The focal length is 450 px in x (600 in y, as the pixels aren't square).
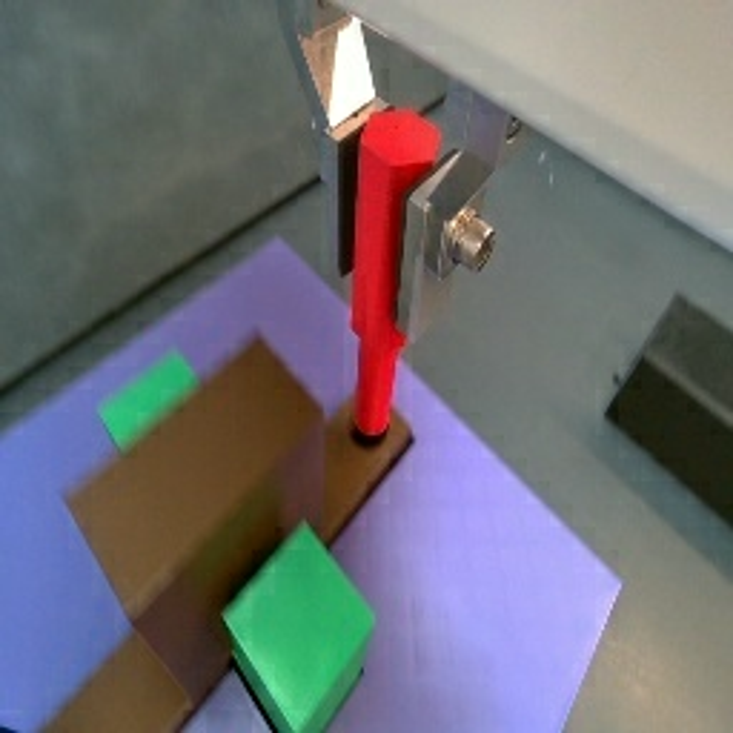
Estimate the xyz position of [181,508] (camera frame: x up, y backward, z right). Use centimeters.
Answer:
(-2.5, -10.8, -4.2)

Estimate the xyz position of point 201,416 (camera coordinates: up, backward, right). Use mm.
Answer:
(-9, -120, -42)

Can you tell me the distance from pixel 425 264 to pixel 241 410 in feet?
0.189

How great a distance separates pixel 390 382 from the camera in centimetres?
17.9

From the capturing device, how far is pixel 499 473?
0.213m

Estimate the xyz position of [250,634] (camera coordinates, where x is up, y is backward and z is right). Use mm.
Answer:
(-53, -120, -29)

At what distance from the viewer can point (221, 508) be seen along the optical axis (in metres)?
0.109

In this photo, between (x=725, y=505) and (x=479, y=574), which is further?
(x=725, y=505)

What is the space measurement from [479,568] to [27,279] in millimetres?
290

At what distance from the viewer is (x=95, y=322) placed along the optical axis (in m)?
0.299

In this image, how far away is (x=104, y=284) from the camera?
0.987ft

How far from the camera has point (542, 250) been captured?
0.386m

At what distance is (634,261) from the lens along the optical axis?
390mm

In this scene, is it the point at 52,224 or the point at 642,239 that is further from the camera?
the point at 642,239

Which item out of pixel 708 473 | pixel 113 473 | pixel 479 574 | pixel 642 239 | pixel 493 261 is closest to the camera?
pixel 113 473

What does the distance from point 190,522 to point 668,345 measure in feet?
1.120

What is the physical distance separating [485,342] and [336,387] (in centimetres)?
14.6

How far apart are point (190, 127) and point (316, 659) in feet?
1.010

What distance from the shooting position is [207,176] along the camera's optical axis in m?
0.340

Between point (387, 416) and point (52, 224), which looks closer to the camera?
point (387, 416)

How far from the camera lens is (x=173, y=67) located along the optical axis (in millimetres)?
320

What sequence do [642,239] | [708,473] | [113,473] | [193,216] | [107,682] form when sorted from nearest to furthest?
[113,473] < [107,682] < [708,473] < [193,216] < [642,239]

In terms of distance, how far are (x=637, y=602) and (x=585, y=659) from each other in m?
0.094
